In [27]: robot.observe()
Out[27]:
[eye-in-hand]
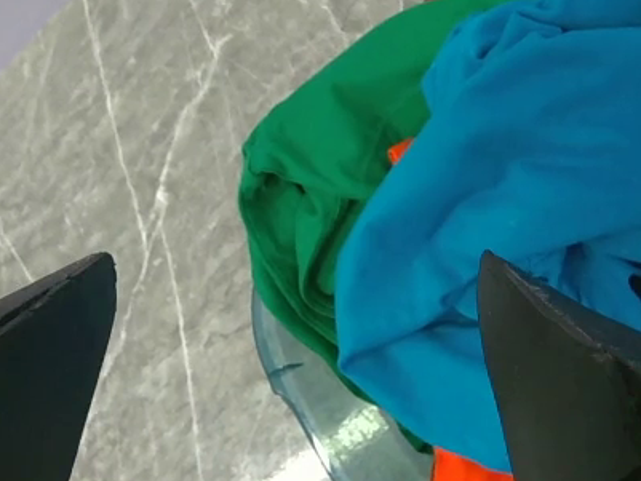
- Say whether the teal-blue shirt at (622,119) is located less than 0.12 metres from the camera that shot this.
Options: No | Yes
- No
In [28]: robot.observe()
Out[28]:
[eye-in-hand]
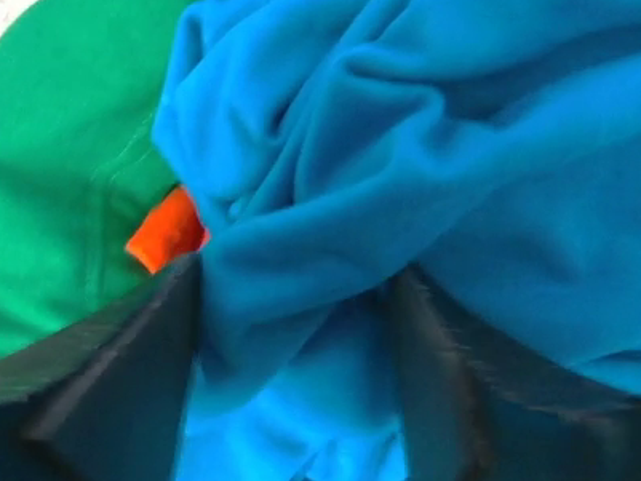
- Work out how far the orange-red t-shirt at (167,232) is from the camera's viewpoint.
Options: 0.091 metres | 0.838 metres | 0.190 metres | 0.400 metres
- 0.190 metres
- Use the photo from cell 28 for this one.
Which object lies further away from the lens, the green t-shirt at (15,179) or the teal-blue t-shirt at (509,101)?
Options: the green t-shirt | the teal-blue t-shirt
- the green t-shirt
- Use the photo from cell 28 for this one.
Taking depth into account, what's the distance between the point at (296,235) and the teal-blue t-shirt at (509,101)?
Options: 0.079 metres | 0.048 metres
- 0.048 metres
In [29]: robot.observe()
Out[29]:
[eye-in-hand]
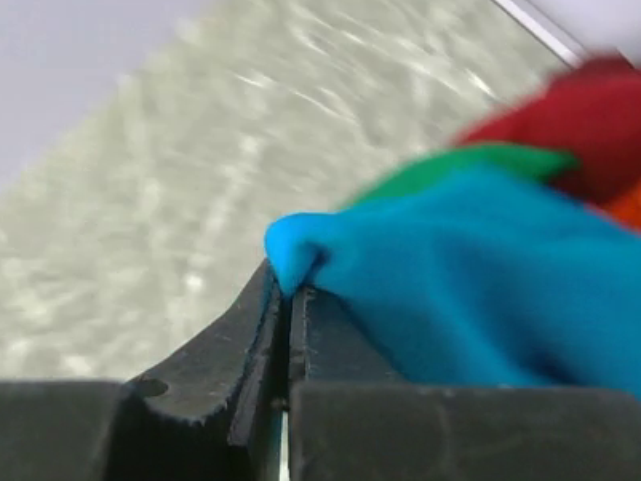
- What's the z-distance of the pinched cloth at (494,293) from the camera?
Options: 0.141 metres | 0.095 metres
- 0.141 metres
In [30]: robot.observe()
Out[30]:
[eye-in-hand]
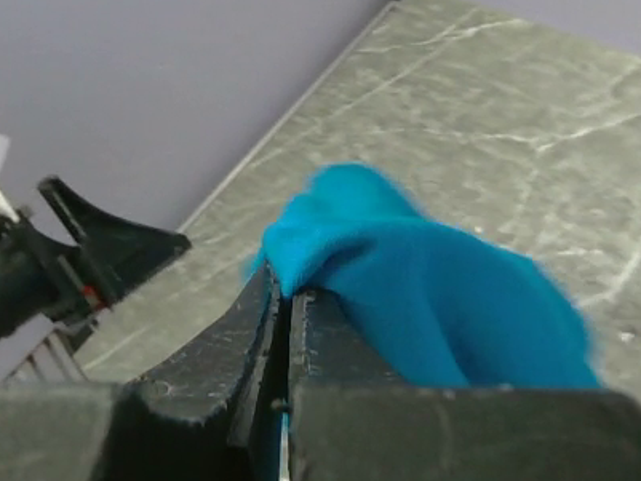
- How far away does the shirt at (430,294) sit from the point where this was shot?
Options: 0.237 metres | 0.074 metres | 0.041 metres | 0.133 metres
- 0.133 metres
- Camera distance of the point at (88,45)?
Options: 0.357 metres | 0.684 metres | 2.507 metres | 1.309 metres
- 0.684 metres
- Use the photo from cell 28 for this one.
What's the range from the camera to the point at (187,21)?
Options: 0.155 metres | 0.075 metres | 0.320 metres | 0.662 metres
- 0.155 metres
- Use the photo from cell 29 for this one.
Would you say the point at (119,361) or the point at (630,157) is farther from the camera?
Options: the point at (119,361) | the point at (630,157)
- the point at (119,361)
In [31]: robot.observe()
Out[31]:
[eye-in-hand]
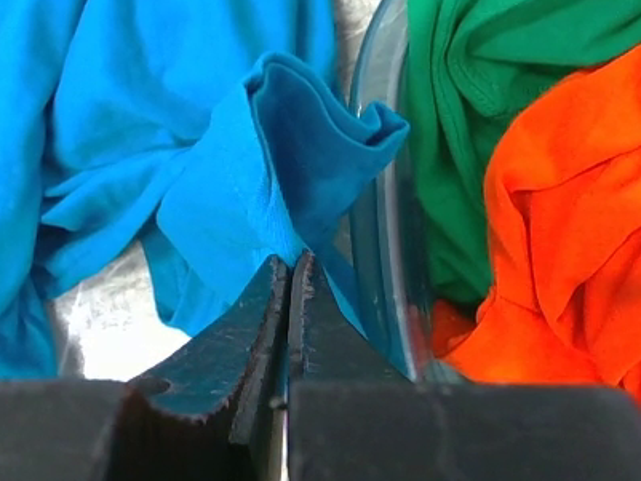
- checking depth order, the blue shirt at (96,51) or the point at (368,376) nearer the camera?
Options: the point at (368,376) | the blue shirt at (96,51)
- the point at (368,376)
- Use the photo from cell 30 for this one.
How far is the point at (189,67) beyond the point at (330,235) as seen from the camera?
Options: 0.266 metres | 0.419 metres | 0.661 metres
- 0.661 metres
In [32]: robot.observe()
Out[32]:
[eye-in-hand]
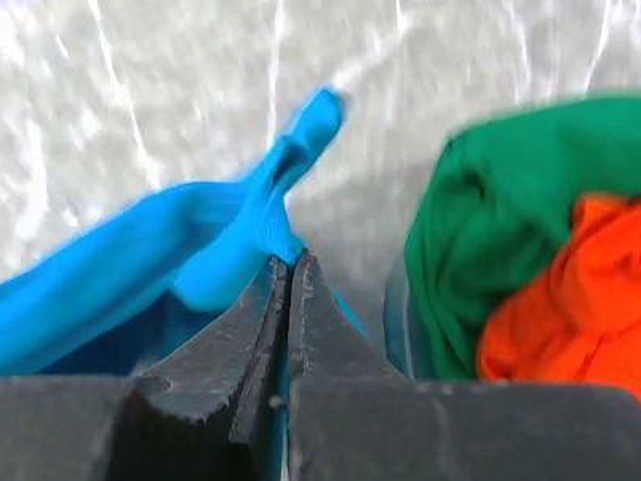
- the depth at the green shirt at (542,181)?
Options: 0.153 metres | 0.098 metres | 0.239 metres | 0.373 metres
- 0.373 metres
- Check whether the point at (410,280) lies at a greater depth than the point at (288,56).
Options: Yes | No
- No
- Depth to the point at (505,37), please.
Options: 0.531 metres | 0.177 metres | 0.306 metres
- 0.531 metres
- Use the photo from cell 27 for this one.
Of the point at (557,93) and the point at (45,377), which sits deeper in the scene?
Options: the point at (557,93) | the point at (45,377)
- the point at (557,93)
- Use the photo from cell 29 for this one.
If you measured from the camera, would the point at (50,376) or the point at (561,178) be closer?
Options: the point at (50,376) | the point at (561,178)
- the point at (561,178)
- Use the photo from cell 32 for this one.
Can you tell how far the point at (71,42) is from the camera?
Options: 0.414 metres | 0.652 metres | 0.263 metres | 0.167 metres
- 0.652 metres
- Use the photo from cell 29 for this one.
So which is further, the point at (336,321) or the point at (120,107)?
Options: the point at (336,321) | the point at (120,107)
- the point at (120,107)
